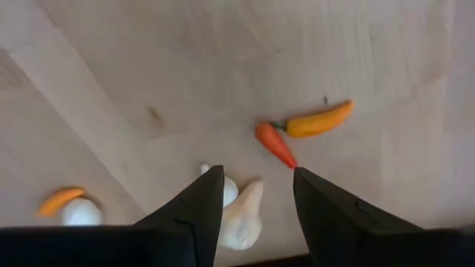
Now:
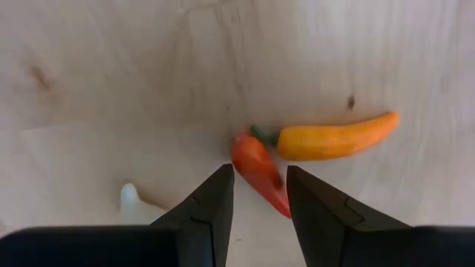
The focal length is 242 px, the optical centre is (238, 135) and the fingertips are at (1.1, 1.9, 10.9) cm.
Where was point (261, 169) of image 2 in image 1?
[276, 142]
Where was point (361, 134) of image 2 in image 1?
[333, 117]
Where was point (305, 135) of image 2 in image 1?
[301, 122]
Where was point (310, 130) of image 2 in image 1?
[304, 119]
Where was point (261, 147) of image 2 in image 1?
[277, 132]
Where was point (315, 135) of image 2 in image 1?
[307, 122]
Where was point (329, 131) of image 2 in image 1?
[315, 118]
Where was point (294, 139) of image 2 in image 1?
[295, 126]
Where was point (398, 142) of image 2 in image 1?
[358, 117]
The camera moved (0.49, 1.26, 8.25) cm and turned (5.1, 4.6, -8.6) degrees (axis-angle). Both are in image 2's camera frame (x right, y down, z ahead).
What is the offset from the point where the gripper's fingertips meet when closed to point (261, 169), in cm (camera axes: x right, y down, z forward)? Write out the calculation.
Same point in image 1: (276, 142)
Lens distortion: small
Corrected for the turn = (276, 142) rotated by (-5.1, -4.6, 8.6) degrees = (253, 168)
Disparity in x = 253 - 261 = -8 px, too small to triangulate
Depth: about 10.3 cm
Right of the camera = (x - centre x) * depth / focal length = (261 - 238) * 10.3 / 242 = 1.0 cm
Down from the camera = (y - centre y) * depth / focal length = (169 - 135) * 10.3 / 242 = 1.4 cm
Offset = (right, down, depth) - fingertips = (1.0, 1.4, 10.3) - (1.1, 1.9, 10.9) = (-0.1, -0.5, -0.6) cm
Would the fingertips close on that exact spot? yes
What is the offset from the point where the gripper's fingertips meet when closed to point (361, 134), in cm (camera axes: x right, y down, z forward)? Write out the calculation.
Same point in image 1: (333, 117)
Lens distortion: small
Corrected for the turn = (333, 117) rotated by (-5.1, -4.6, 8.6) degrees = (311, 151)
Disparity in x = 311 - 361 = -50 px
Pixels from centre = 311 - 238 = 73 px
Depth = (focal length * move right - pixels from centre * move ahead) / disparity = (242 * 0.49 - 73 * 8.25) / (-50) = (118.58 - 602.25) / (-50) = -483.67 / (-50) = 9.7 cm
Right of the camera = (x - centre x) * depth / focal length = (361 - 238) * 9.7 / 242 = 4.9 cm
Down from the camera = (y - centre y) * depth / focal length = (134 - 135) * 9.7 / 242 = 0.0 cm
Offset = (right, down, depth) - fingertips = (4.9, 0.0, 9.7) - (1.1, 1.9, 10.9) = (3.8, -1.9, -1.2) cm
Would the fingertips close on that exact spot? no
